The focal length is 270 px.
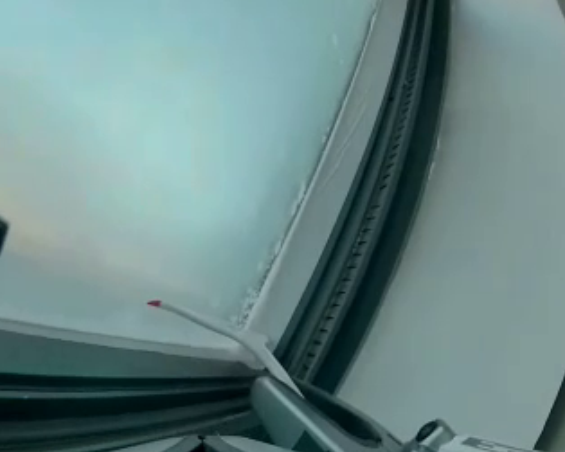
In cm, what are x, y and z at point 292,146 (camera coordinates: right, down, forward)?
(1.2, -8.3, 30.2)

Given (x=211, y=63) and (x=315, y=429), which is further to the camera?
(x=211, y=63)

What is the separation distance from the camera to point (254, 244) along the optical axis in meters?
0.279

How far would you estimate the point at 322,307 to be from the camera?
290mm

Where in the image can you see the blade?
(207, 326)

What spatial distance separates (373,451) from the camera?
128 millimetres

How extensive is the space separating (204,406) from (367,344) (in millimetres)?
236

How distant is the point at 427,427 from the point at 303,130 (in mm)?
292

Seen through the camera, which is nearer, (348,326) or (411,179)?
(348,326)

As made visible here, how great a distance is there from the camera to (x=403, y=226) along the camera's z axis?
36.2cm

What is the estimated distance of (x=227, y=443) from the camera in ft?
0.252

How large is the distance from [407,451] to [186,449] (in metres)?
0.138

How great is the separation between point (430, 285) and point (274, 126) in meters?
0.262

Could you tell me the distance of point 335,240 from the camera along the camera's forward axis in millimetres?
316

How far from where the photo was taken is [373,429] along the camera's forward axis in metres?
0.162

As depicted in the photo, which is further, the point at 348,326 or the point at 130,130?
the point at 348,326

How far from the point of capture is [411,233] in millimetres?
379

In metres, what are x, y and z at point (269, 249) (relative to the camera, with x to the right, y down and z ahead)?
(-0.014, 0.025, 0.305)
